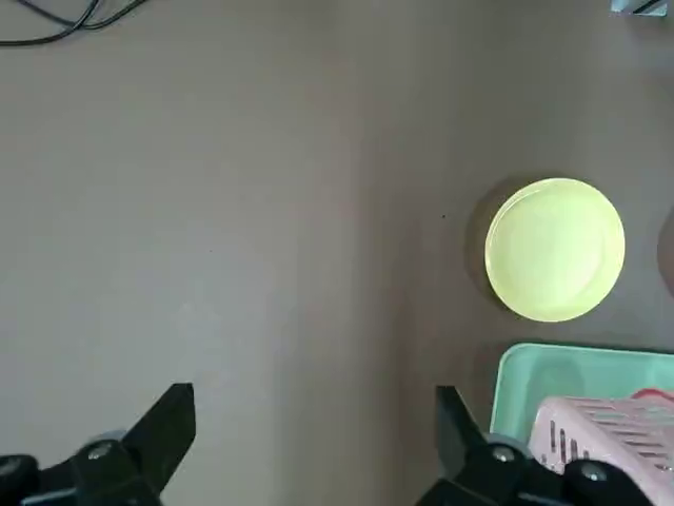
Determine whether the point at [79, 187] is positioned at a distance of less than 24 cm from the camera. No
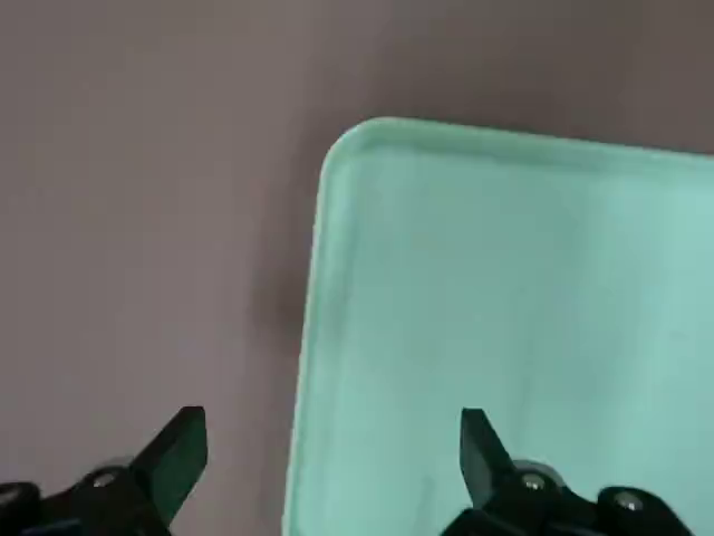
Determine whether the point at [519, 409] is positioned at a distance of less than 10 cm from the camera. No
